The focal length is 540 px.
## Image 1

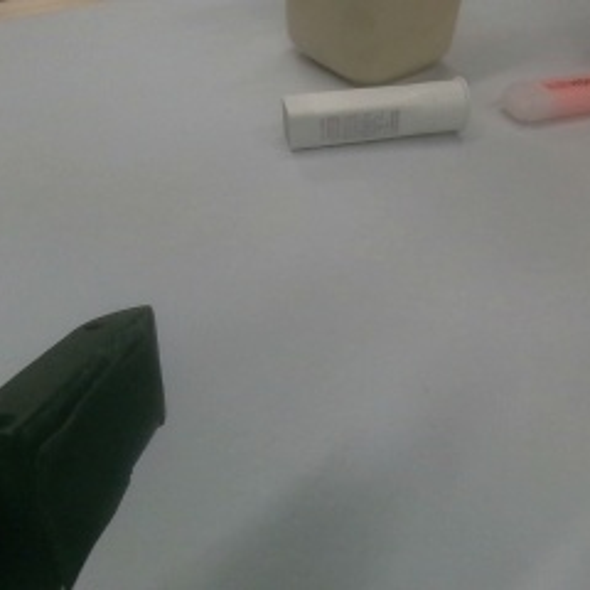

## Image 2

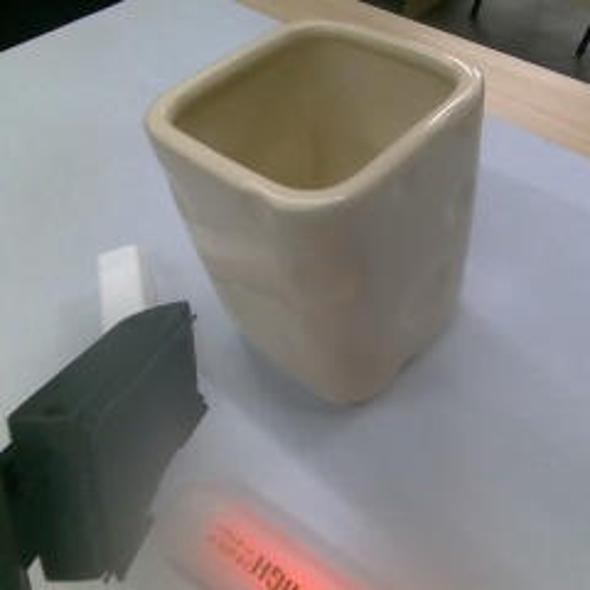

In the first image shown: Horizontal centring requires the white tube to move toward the left.
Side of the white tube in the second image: left.
